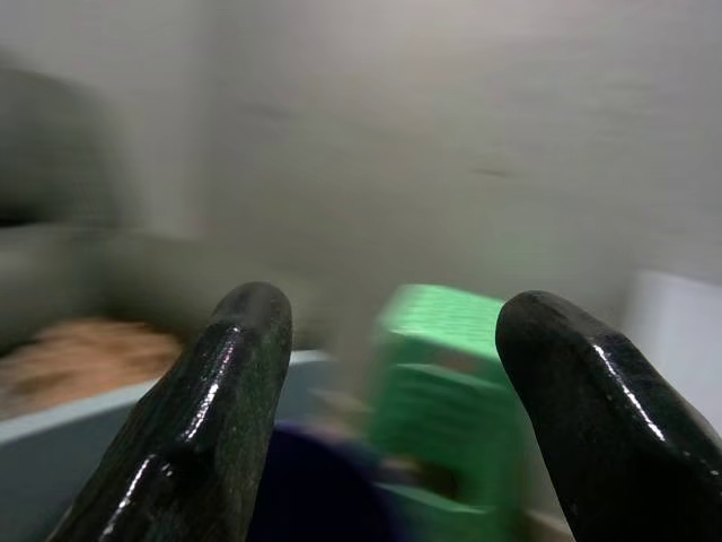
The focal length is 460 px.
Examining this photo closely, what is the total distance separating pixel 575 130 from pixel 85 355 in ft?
3.17

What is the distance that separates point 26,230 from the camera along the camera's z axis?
0.86 meters

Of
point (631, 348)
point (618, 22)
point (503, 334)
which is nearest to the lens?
point (631, 348)

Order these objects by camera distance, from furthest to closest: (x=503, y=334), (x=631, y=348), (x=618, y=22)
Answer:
(x=618, y=22) > (x=503, y=334) > (x=631, y=348)

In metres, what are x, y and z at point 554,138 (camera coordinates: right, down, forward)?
(0.368, -0.253, 0.875)

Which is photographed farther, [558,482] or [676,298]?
[676,298]

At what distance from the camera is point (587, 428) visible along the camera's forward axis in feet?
0.23

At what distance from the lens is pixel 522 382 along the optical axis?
0.304ft

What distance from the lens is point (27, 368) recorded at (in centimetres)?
76.1

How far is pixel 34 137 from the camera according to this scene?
2.834 feet

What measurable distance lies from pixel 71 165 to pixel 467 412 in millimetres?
928

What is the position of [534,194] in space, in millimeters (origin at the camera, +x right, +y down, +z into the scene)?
(343, -151, 914)

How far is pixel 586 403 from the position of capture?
0.225 feet

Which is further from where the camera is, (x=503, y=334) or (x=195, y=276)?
(x=195, y=276)

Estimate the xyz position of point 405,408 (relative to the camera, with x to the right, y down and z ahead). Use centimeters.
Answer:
(7.9, 25.3, 84.2)

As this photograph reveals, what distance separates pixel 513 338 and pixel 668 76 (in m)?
0.92

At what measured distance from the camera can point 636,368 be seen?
0.220ft

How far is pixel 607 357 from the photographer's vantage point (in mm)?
69

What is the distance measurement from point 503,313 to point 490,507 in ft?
2.85

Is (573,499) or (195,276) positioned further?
(195,276)

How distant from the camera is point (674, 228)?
2.664 feet

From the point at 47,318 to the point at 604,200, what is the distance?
106.4cm

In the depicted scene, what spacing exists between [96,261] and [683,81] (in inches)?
45.62
